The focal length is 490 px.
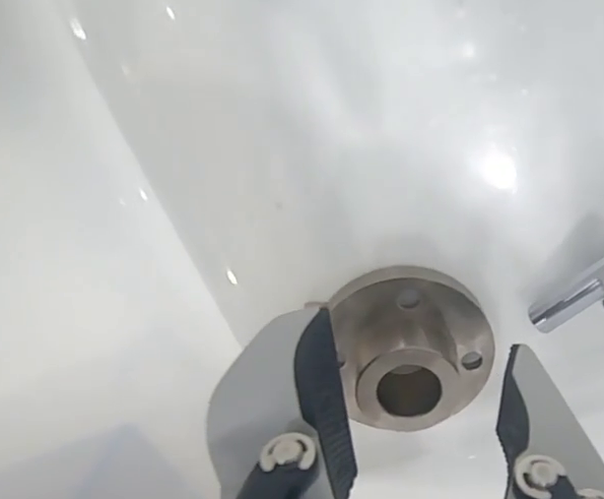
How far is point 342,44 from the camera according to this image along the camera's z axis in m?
0.121

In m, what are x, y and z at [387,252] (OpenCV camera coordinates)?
(0.024, 0.001, 0.137)

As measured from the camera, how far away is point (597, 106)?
120 millimetres

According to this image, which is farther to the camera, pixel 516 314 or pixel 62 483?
pixel 62 483

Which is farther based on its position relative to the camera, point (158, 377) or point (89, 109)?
point (158, 377)

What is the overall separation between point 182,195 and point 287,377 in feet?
0.186

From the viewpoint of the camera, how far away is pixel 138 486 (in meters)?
0.176

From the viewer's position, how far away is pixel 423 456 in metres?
0.164

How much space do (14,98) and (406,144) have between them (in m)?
0.091

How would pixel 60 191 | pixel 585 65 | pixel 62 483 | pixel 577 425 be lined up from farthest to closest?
pixel 62 483, pixel 60 191, pixel 585 65, pixel 577 425

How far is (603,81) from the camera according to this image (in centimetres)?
11.7

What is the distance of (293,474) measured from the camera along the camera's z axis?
0.275 feet

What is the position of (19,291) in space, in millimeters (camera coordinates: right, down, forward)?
(-78, 12, 149)

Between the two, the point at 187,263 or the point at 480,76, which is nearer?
the point at 480,76

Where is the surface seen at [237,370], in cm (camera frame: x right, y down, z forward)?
(-1.5, 2.7, 11.2)

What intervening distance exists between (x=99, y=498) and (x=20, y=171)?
11.9 cm

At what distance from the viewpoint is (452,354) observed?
0.428 feet

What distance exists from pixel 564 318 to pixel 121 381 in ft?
0.457

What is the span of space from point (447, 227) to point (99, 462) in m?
0.144

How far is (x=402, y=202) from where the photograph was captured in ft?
0.435

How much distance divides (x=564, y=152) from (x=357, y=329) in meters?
0.072

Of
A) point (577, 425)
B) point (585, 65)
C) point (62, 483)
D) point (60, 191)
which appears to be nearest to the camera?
point (577, 425)

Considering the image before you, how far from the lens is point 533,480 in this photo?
0.249ft
